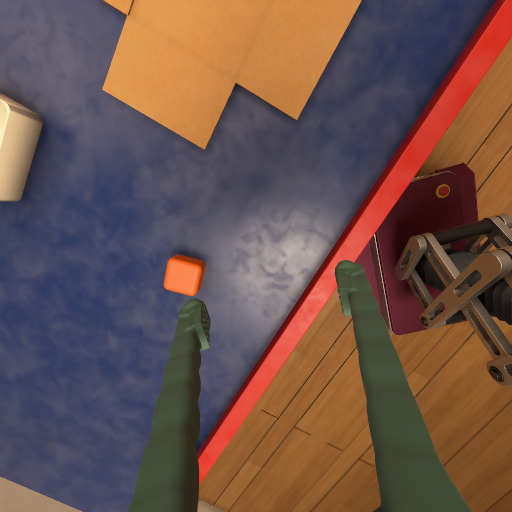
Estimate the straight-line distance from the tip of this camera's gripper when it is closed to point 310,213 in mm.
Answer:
192

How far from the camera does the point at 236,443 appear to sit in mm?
1469

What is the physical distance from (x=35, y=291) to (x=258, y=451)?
1684 mm

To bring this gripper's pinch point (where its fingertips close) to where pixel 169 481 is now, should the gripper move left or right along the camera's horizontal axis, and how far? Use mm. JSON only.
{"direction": "left", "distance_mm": 32}

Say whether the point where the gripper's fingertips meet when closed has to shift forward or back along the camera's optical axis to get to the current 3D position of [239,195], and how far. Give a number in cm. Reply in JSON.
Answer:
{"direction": "forward", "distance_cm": 15.4}

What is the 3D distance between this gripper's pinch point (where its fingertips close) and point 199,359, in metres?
0.070

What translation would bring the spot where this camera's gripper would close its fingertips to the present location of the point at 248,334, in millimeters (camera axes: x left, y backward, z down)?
(23, -204, 101)

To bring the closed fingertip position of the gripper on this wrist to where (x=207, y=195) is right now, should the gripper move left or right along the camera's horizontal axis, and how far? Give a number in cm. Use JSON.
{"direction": "left", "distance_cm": 8.0}

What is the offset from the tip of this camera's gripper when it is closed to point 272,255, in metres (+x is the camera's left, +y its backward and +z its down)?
(-0.014, -0.172, -0.030)

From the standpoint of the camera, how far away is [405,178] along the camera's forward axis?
0.941 ft

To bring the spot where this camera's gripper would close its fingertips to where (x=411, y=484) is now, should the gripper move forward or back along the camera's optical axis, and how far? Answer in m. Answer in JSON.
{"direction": "back", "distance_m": 0.128}

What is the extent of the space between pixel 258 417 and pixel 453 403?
1156mm

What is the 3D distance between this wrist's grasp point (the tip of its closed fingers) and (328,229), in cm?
19.8

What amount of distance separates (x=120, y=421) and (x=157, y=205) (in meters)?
0.414

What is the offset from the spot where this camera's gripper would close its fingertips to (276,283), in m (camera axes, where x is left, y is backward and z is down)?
(-0.021, -0.182, 0.014)

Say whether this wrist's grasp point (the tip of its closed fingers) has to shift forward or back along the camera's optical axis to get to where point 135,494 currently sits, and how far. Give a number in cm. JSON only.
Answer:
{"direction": "back", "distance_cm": 11.6}

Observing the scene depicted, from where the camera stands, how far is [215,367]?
0.392 meters

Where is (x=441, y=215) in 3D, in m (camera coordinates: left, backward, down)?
(-0.685, -0.838, -0.150)

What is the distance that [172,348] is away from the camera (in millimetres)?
117

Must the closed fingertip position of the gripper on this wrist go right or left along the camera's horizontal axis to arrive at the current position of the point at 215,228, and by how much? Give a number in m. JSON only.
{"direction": "left", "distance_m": 0.071}
